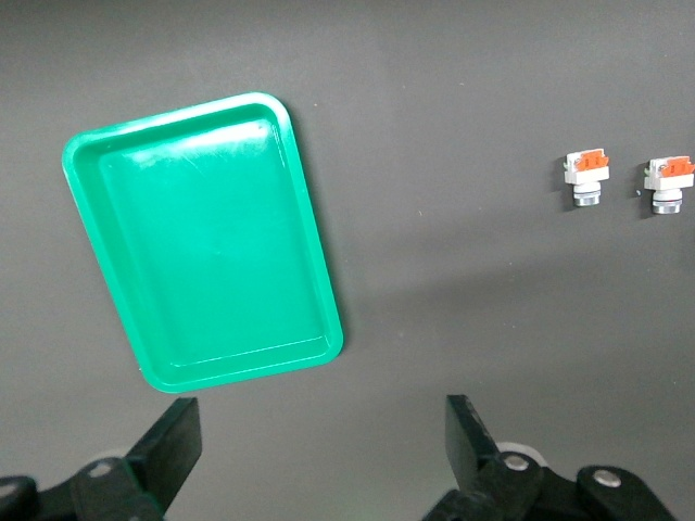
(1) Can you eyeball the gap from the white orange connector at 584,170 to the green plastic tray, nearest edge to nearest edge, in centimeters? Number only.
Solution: 29.4
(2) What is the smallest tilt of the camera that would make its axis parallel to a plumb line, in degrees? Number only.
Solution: 14
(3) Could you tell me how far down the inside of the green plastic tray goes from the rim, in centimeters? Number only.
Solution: 2.8
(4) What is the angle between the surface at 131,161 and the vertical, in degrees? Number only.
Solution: 90
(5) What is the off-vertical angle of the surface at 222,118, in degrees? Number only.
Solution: 31
